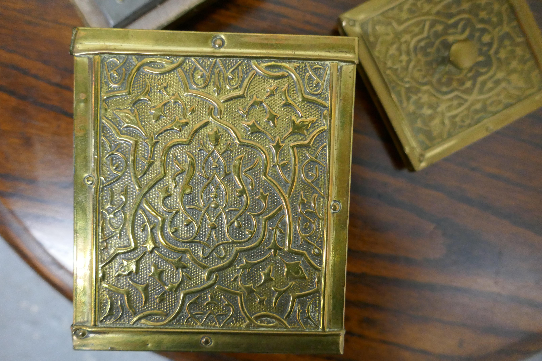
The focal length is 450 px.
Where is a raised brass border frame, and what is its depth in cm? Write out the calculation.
Pixel: (88, 190)
Endpoints: (207, 350), (210, 33)
Apparent size = sqrt((210 - 207)^2 + (350 - 33)^2) = 317 px
True size: about 13.0 cm
Distance = focal length * true size / apparent size = 450 * 13.0 / 317 = 18.5 cm
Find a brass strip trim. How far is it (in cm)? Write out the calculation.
Pixel: (205, 45)
Endpoints: (73, 40), (357, 49)
Apparent size = sqrt((357 - 73)^2 + (49 - 40)^2) = 284 px
True size: about 11.5 cm
Distance = focal length * true size / apparent size = 450 * 11.5 / 284 = 18.2 cm
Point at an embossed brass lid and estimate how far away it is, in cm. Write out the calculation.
Pixel: (212, 190)
Endpoints: (210, 350), (215, 33)
Apparent size = sqrt((215 - 210)^2 + (350 - 33)^2) = 317 px
True size: about 13.0 cm
Distance = focal length * true size / apparent size = 450 * 13.0 / 317 = 18.5 cm
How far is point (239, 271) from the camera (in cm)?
18.5
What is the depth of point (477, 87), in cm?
20.3
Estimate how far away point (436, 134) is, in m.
0.204
